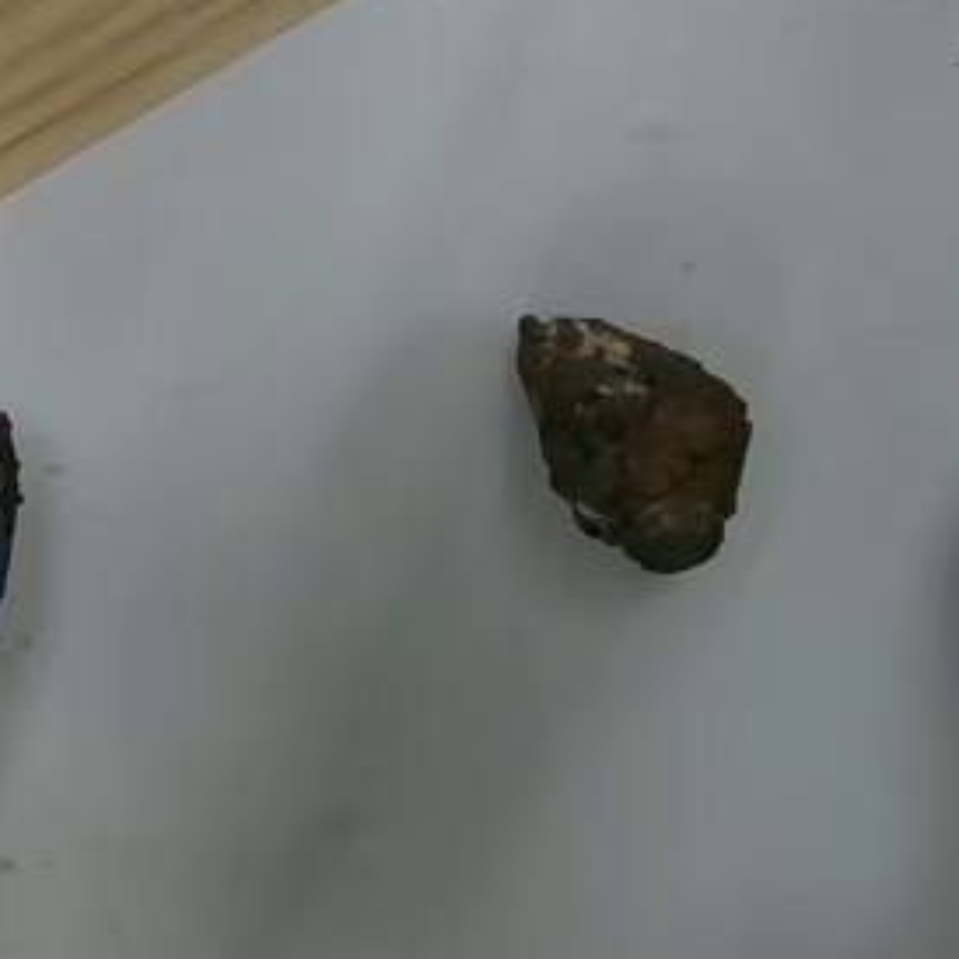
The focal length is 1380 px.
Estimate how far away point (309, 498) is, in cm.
13.8
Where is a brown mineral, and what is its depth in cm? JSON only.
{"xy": [642, 432], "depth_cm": 11.9}
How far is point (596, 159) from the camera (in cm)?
13.1
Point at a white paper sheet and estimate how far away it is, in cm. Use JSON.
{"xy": [495, 901], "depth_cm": 15.6}
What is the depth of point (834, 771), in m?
0.156
